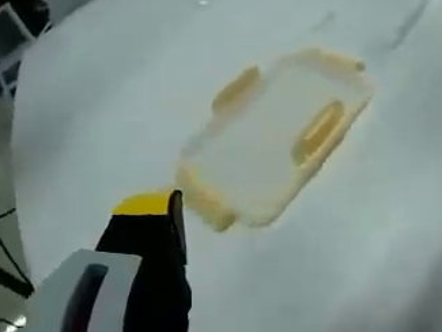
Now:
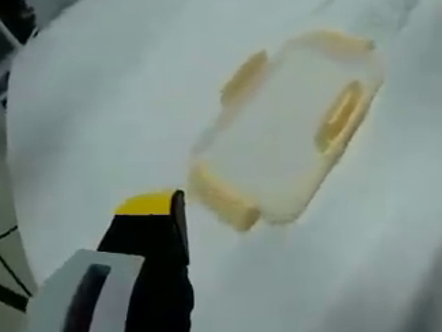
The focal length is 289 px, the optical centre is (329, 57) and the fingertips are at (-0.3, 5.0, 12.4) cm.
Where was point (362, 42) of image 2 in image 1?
[352, 63]
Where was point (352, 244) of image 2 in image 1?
[330, 250]
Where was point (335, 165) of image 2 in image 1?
[312, 177]
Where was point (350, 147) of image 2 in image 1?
[327, 162]
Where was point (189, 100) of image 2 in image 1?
[186, 105]
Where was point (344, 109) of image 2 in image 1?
[323, 127]
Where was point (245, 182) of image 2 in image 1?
[228, 187]
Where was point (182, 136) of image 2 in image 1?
[176, 139]
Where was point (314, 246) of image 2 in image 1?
[291, 250]
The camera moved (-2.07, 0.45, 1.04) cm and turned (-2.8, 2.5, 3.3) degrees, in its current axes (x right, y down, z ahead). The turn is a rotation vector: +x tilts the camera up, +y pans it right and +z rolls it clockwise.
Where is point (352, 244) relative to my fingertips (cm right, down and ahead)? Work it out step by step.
In image 1: (330, 250)
Lens distortion: too large to triangulate
Depth by eye ≈ 15.2 cm
Right of the camera ≈ 1.5 cm
Down from the camera ≈ 11.6 cm
Offset = (right, down, depth) - fingertips = (1.5, 11.6, 15.2) - (-0.3, 5.0, 12.4) = (1.8, 6.6, 2.8) cm
Is that point where the fingertips would close? no
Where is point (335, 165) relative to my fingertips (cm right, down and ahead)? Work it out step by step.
In image 1: (312, 177)
Lens distortion: small
Corrected for the turn = (312, 177) rotated by (2.8, -2.5, -3.3) degrees = (306, 162)
Parallax in x = 306 - 335 = -29 px
Pixels from centre = 306 - 329 = -23 px
Depth = (focal length × move right - pixels from centre × move ahead) / parallax = (289 × (-2.07) - (-23) × 1.04) / (-29) = (-598.23 - (-23.92)) / (-29) = -574.31 / (-29) = 19.8 cm
Right of the camera ≈ 0.4 cm
Down from the camera ≈ 7.8 cm
Offset = (right, down, depth) - fingertips = (0.4, 7.8, 19.8) - (-0.3, 5.0, 12.4) = (0.7, 2.8, 7.4) cm
Is that point where the fingertips would close? no
